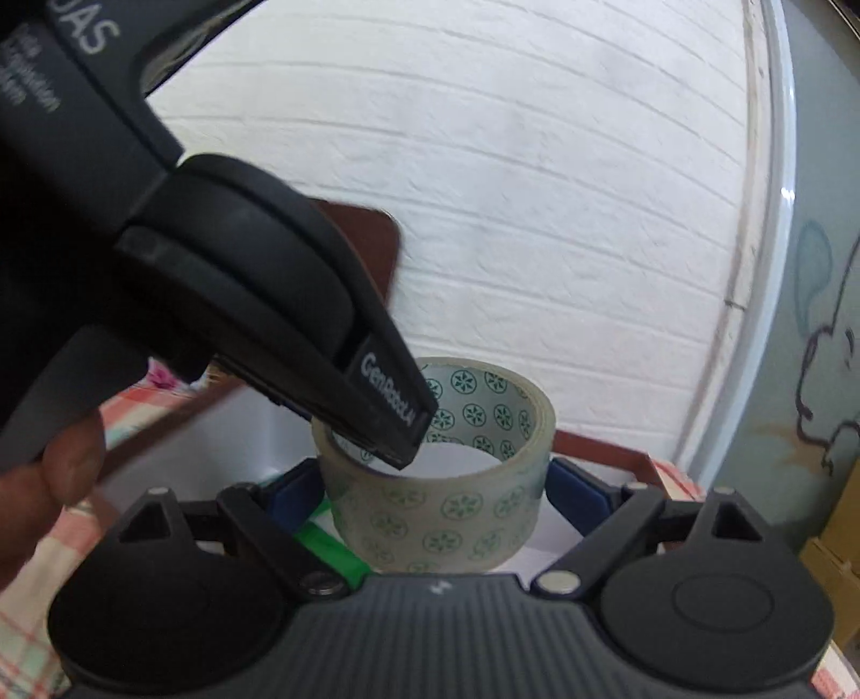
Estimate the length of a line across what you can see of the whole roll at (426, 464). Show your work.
Real size ≈ 6.5 cm
Endpoints: (321, 464), (549, 464)
Size in the image = 549 - 321 = 228 px
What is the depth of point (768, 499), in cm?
60.5
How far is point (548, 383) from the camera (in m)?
0.484
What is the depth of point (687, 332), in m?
0.485
